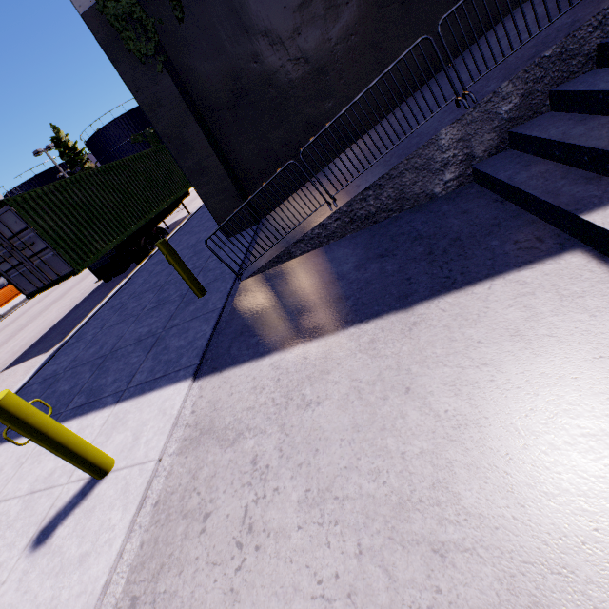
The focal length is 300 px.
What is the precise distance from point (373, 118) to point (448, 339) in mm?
6421

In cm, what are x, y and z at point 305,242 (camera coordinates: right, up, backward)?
(2, 103, -502)

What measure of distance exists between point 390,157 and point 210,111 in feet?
15.4

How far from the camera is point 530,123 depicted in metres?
3.90

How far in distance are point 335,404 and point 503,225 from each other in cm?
269

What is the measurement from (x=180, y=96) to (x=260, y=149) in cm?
194

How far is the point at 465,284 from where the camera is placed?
2881 mm

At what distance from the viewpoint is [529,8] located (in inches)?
209

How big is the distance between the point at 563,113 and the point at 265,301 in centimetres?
439

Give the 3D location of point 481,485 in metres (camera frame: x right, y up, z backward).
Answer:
(0.96, -0.98, -1.64)

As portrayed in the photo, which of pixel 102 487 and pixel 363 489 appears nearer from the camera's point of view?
pixel 363 489

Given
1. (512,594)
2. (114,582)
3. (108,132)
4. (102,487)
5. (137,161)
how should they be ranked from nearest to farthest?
(512,594) < (114,582) < (102,487) < (137,161) < (108,132)

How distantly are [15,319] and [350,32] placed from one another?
69.3 feet

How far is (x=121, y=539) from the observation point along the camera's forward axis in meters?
2.36

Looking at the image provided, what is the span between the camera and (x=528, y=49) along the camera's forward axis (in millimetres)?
3982

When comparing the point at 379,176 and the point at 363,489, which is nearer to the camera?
the point at 363,489

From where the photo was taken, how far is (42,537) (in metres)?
2.76

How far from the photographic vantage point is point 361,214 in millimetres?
4738

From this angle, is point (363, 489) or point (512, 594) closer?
point (512, 594)

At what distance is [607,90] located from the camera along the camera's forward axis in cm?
304

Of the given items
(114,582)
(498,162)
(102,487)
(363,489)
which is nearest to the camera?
(363,489)

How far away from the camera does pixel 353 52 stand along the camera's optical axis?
634cm

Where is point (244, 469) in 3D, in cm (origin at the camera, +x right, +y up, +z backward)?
(-48, -130, -240)
